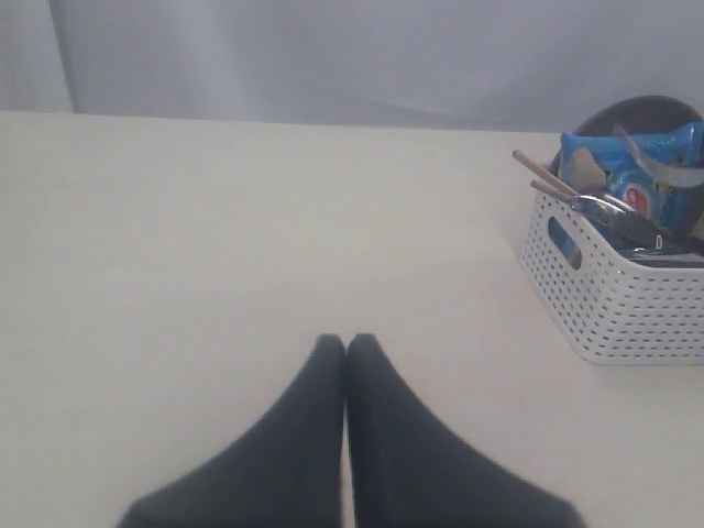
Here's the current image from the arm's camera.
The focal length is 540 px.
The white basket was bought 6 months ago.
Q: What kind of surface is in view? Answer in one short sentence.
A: It is a plain, pale, flat surface like a tabletop.
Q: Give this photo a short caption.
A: Filled basket beside an open workspace
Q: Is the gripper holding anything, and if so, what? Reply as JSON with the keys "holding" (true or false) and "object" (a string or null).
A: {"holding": false, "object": null}
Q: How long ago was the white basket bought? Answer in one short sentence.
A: The white basket was bought 6 months ago.
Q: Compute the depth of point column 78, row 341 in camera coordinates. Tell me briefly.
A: I'd estimate 13.5 in.
